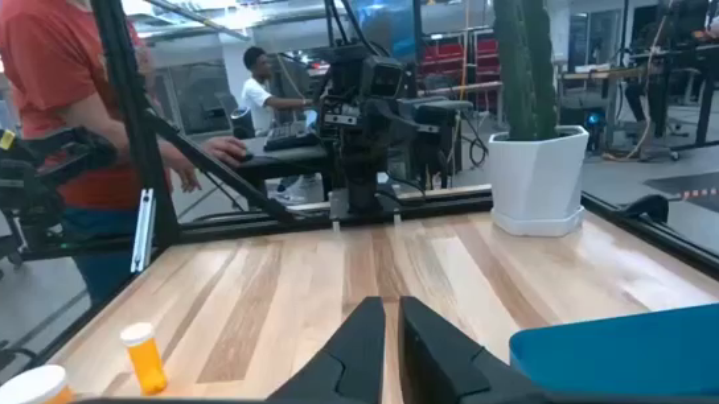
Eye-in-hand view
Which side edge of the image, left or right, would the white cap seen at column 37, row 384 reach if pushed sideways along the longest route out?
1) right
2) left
1
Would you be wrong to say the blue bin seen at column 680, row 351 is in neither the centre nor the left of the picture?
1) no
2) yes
1
